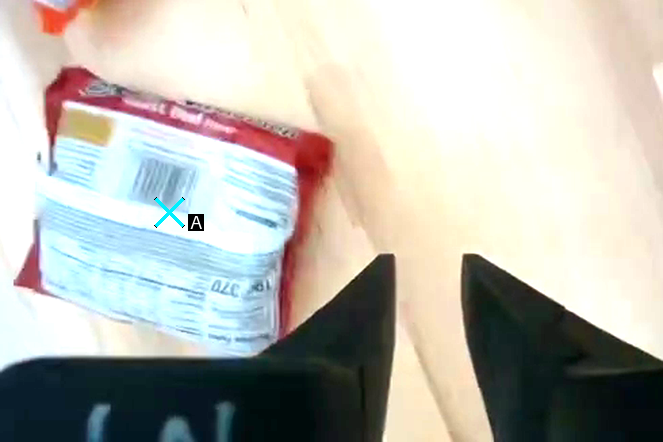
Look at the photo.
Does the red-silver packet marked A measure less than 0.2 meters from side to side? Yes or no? yes
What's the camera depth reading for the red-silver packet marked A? 0.192 meters
